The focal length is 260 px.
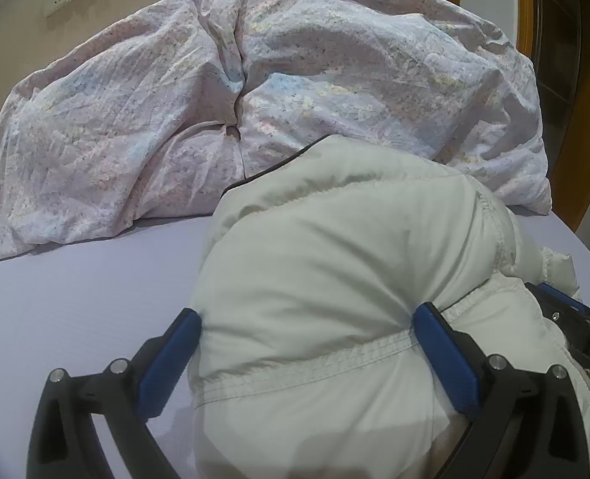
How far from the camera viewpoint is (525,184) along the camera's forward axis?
0.307 metres

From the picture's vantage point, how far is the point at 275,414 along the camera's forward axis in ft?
0.279

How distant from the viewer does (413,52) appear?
0.773ft

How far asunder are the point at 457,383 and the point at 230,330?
9.2 centimetres

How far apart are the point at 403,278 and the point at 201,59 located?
1.072 feet

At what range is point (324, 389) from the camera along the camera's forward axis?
91 millimetres

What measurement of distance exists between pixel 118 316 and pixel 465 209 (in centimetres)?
26.3

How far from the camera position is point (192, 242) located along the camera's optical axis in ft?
0.819

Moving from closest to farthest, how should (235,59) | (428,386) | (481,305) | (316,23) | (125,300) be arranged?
(428,386) < (481,305) < (125,300) < (316,23) < (235,59)

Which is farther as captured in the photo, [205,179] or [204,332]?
[205,179]

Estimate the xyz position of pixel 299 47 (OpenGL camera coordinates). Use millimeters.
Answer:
(2, 241, -262)

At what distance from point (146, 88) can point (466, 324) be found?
394 millimetres

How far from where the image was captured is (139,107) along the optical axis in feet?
0.844

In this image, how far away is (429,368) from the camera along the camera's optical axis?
92mm

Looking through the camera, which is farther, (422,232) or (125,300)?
(125,300)

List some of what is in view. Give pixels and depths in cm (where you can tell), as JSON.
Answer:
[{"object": "lilac bed sheet", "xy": [76, 297]}, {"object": "crumpled floral duvet", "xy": [245, 103], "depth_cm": 29.9}]

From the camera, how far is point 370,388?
9.0 cm

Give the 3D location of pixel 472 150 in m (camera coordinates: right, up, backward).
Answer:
(0.258, 0.131, -0.300)
